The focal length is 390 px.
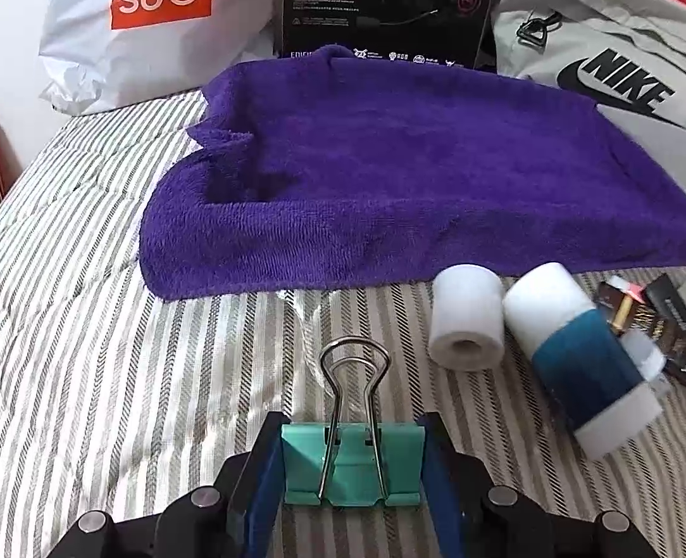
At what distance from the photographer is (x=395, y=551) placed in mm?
96

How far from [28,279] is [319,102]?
0.23 metres

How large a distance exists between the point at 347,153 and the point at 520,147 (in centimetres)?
13.9

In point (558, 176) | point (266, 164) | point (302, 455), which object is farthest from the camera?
point (558, 176)

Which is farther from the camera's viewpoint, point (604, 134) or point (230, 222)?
point (604, 134)

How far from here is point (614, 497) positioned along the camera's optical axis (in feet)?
0.34

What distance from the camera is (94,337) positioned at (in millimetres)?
142

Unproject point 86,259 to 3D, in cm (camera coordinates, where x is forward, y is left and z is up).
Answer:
(17.4, 13.6, 1.4)

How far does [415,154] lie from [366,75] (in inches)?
4.02

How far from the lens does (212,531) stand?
0.06m

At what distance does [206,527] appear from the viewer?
0.200 ft

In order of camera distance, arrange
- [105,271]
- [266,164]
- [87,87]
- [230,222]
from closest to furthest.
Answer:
[230,222], [105,271], [266,164], [87,87]

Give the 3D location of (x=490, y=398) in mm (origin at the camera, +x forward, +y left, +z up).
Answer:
(135, -56, -44)

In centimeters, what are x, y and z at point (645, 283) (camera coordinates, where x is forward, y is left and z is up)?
(18.8, -18.6, 0.3)

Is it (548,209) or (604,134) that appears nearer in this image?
(548,209)

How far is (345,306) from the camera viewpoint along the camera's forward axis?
6.33 inches

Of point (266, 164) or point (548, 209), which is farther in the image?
point (266, 164)

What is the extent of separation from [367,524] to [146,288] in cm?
13.5

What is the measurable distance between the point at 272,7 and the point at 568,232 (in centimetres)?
34.0

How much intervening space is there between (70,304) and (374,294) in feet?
0.48

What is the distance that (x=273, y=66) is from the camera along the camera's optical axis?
269 millimetres

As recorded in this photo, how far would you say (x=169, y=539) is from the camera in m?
0.05

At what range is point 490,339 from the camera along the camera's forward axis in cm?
12.7
